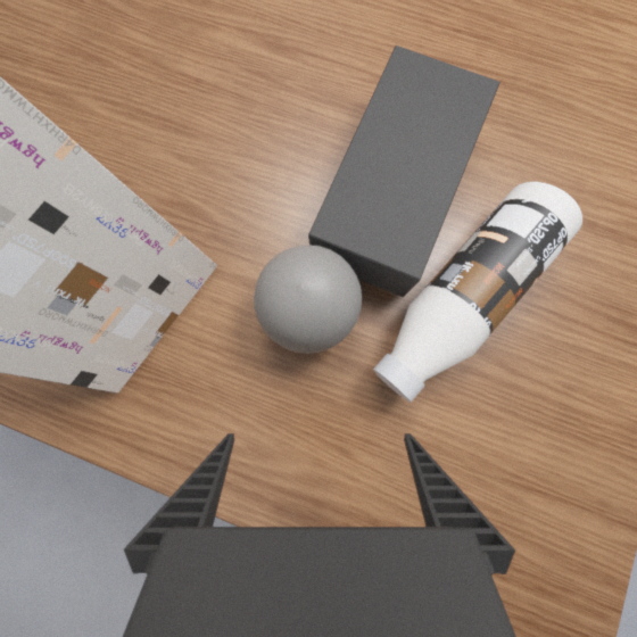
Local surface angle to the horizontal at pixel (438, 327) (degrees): 24
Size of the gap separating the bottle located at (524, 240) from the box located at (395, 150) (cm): 0.6
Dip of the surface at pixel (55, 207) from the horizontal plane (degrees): 72
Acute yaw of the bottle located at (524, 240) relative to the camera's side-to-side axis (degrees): 48
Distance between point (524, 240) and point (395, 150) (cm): 9.4
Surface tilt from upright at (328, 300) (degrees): 65
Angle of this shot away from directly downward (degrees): 9
